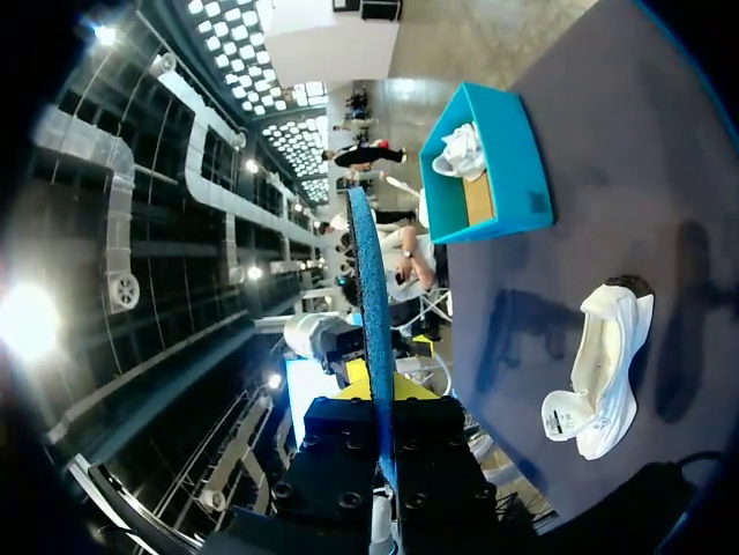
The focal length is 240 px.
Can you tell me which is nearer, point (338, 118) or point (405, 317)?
point (405, 317)

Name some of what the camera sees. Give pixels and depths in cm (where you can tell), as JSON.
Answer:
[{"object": "white lace-up sneaker", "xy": [602, 371]}, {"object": "black foam insole", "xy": [373, 301], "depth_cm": 8.3}]

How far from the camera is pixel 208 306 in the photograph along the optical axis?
4.863m

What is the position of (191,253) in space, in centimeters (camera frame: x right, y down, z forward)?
(-446.0, -69.9, 422.8)

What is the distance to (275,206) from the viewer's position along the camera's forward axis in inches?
283.18

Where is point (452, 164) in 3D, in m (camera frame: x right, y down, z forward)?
(0.168, -0.303, 0.550)

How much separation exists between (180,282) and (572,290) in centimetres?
595.3

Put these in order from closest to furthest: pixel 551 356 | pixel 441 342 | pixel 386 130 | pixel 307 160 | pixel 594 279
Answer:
pixel 594 279 → pixel 551 356 → pixel 441 342 → pixel 386 130 → pixel 307 160

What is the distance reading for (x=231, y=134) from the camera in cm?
477.7

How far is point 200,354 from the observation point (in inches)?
166.89

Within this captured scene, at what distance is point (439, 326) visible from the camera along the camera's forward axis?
3507mm

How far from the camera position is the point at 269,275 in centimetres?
736.3

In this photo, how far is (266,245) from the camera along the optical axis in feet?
23.872

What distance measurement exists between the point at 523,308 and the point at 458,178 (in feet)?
1.498

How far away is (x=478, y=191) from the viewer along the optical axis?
62.9cm

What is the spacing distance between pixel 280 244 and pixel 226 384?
468.3 cm

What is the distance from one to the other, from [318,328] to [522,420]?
55.3cm

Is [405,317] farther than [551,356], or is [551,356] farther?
[405,317]
